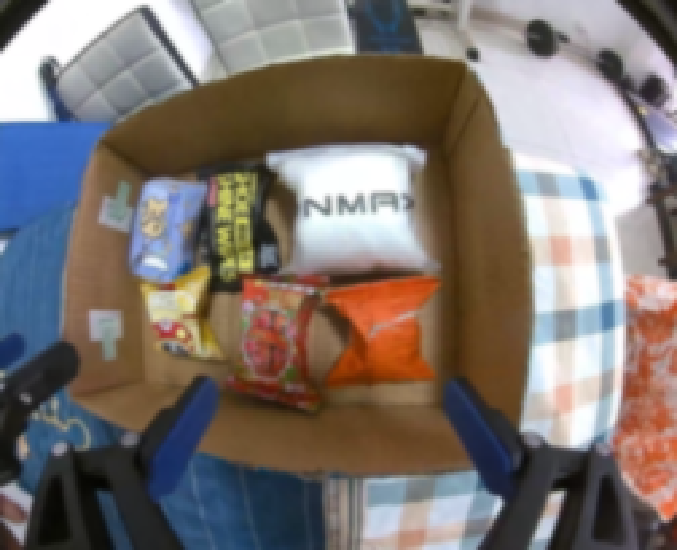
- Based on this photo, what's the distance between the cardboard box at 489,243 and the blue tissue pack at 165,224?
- 25.7 cm
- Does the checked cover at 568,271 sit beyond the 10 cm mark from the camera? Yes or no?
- Yes
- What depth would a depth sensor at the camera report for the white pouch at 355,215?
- 19.7 cm
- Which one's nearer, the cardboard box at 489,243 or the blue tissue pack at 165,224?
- The cardboard box
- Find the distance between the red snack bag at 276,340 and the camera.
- 22.2 cm
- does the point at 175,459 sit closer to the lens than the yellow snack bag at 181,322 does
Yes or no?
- Yes
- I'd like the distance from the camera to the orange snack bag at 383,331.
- 19.5 cm
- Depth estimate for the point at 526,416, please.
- 20.4 cm
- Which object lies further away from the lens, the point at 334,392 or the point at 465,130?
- The point at 334,392
